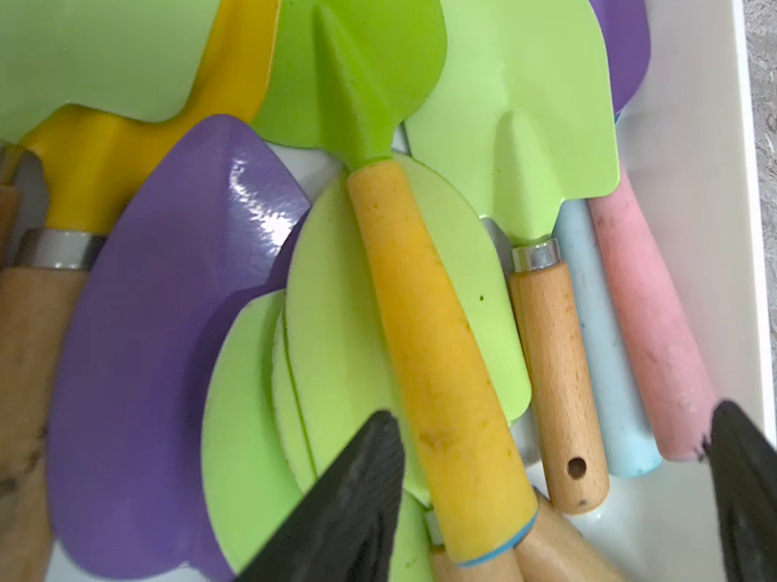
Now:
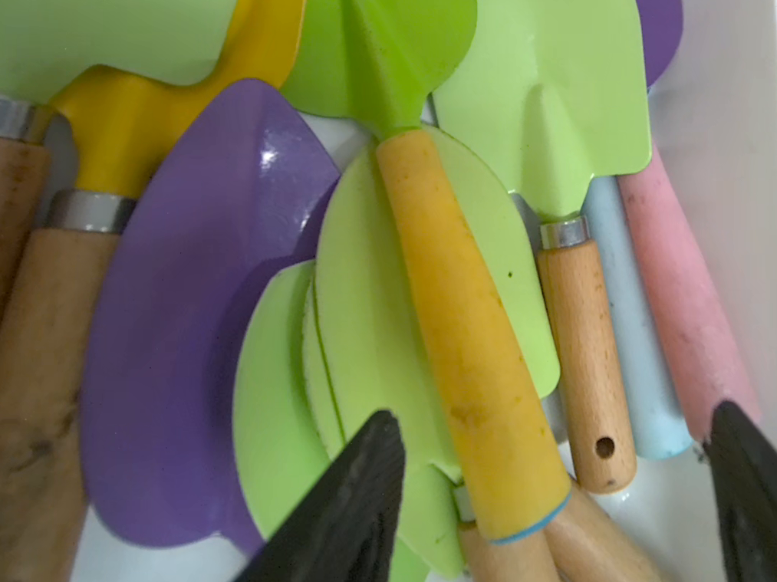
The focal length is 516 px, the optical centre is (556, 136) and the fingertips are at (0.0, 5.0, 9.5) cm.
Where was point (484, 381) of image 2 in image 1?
[453, 405]
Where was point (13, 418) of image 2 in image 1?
out of view
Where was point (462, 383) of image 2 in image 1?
[431, 408]
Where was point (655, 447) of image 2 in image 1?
[626, 465]
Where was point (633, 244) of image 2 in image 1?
[603, 265]
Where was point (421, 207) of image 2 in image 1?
[391, 235]
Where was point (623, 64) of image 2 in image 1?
[590, 89]
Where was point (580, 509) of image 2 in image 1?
[552, 529]
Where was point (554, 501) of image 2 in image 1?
[521, 522]
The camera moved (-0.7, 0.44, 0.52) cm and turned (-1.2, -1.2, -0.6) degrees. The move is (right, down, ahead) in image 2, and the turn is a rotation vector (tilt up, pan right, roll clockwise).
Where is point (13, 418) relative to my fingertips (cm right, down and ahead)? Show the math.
Same point in image 1: out of view, so can't triangulate
Depth by eye ~ 9.5 cm
Right of the camera ~ -10.0 cm
Down from the camera ~ 4.9 cm
From the fingertips = (right, down, depth) - fingertips = (-10.0, 4.9, 9.5) - (0.0, 5.0, 9.5) = (-10.0, -0.1, 0.0) cm
Would the fingertips close on that exact spot? no
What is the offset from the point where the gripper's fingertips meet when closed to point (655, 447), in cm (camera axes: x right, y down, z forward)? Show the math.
Same point in image 1: (626, 465)
Lens distortion: small
Corrected for the turn = (626, 465) rotated by (1.2, 1.2, 0.6) degrees = (633, 452)
Shift in x = 633 - 655 = -22 px
Pixels from centre = 633 - 556 = 77 px
Depth = (focal length * move right - pixels from centre * move ahead) / shift = (516 * (-0.7) - 77 * 0.52) / (-22) = (-361.2 - 40.04) / (-22) = -401.24 / (-22) = 18.2 cm
Right of the camera ~ 3.5 cm
Down from the camera ~ 10.3 cm
From the fingertips = (right, down, depth) - fingertips = (3.5, 10.3, 18.2) - (0.0, 5.0, 9.5) = (3.5, 5.3, 8.7) cm
Would the fingertips close on that exact spot? no
